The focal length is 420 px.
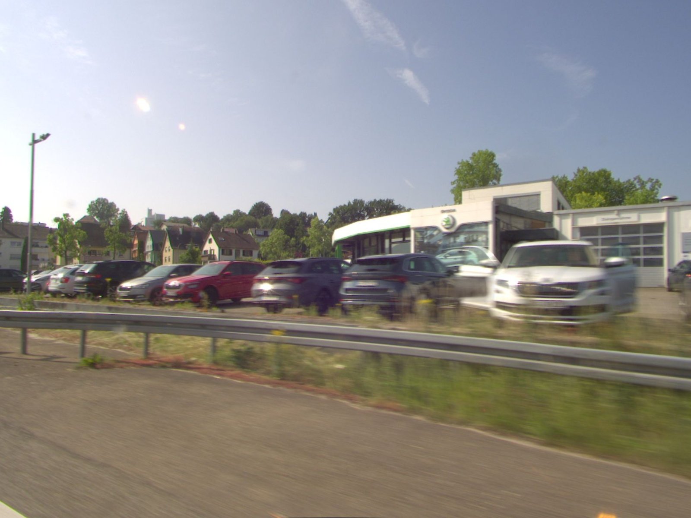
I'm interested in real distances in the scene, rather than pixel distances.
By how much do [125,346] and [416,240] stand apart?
762 inches

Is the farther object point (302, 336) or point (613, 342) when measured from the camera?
point (302, 336)

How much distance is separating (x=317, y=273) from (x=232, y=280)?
16.4 feet

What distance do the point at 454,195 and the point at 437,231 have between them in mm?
46414

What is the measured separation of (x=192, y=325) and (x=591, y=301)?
618 centimetres

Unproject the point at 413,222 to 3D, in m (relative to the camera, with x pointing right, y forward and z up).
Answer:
(4.09, 25.90, 2.12)

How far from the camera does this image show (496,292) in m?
7.25

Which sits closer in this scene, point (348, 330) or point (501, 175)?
point (348, 330)

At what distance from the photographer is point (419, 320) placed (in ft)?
20.5

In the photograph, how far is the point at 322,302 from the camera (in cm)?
1037

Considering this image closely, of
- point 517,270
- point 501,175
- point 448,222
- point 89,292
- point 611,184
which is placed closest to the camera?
point 517,270

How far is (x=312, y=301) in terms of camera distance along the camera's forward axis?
10.0m

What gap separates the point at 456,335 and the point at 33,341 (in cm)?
950

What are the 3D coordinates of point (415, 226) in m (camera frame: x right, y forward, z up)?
(4.23, 25.79, 1.88)

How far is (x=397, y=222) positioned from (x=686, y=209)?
602 inches

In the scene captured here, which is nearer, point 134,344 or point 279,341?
point 279,341

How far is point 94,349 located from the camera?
858cm

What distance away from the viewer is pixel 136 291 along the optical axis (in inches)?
564

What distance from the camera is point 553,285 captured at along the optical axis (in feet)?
16.7

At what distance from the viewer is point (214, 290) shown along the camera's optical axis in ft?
45.0

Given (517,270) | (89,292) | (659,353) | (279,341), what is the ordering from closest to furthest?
(659,353), (279,341), (517,270), (89,292)

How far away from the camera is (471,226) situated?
2360 cm

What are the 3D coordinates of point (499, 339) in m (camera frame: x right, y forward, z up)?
(2.08, 5.81, -1.05)
